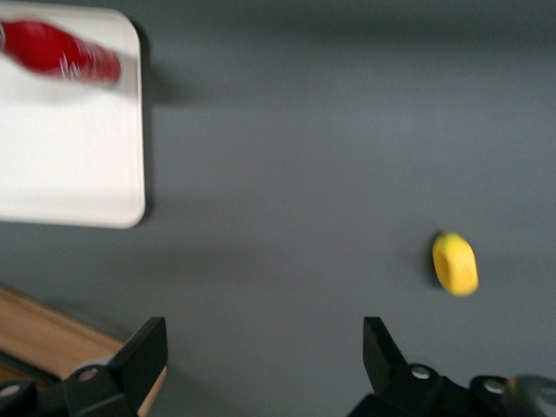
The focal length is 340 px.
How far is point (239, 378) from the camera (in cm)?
52.6
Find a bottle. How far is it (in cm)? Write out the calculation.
Location: (45, 49)
Opposite edges: (51, 76), (65, 32)
Size in the image = √((65 - 51)² + (76 - 32)²) = 46 px
Actual size ≈ 4.3 cm
Distance = focal length · actual size / size in the image = 340 · 4.3 / 46 = 31.8 cm
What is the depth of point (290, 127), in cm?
43.6
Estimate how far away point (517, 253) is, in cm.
48.3
